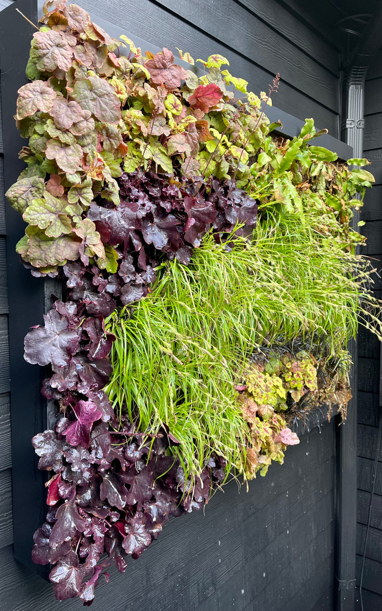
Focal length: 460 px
Prompt: Tell me the distance between the camera and the dark purple leaf at (51, 342). Use millimeters.
Response: 733 mm

Prompt: What's the 3D distance the dark purple leaf at (51, 342) to the point at (184, 129)? Use millimeters.
Response: 513 mm

Prompt: How far is the lime green leaf at (52, 249) from where the picture was taken? Use millimeters.
Response: 735 mm

